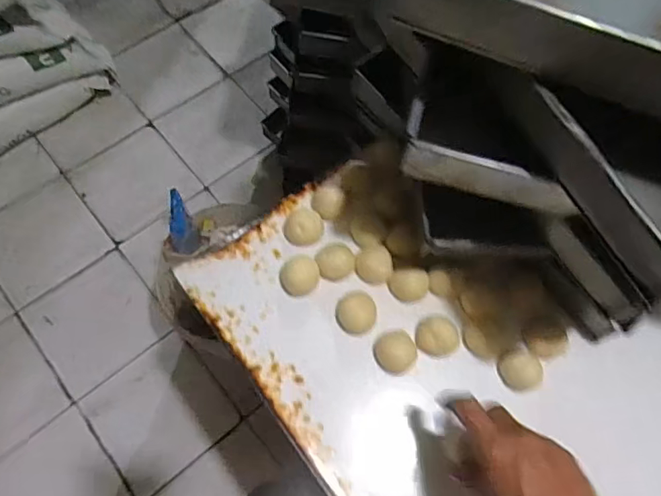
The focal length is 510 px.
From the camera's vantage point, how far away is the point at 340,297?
1.971 feet

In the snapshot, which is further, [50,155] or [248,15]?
[248,15]

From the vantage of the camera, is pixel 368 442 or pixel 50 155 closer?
pixel 368 442

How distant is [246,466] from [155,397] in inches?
11.39

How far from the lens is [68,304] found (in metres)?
1.362

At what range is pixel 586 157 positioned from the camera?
363mm

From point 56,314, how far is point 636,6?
139.8 centimetres

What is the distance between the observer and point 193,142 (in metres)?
1.531

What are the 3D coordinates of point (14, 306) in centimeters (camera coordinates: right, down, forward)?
(-82.2, 15.3, 133.1)

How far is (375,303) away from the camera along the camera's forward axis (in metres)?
0.608

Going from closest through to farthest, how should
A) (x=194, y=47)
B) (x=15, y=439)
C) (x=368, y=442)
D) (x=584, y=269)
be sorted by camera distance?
(x=584, y=269), (x=368, y=442), (x=15, y=439), (x=194, y=47)

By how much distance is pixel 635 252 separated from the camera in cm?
36.7

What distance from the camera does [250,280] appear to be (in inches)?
24.05

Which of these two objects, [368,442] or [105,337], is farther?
[105,337]

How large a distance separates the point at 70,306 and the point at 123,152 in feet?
1.526

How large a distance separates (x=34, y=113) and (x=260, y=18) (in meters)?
0.749

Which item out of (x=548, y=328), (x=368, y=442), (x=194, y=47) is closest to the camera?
(x=368, y=442)

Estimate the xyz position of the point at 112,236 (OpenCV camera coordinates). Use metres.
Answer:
(-0.607, -0.031, 1.424)

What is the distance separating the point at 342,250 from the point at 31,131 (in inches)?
49.77

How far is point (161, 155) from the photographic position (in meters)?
1.510

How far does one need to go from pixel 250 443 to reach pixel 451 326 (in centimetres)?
83.3

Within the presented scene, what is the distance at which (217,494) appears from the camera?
1208 mm

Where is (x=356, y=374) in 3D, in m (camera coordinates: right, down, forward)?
(0.029, 0.142, 0.577)
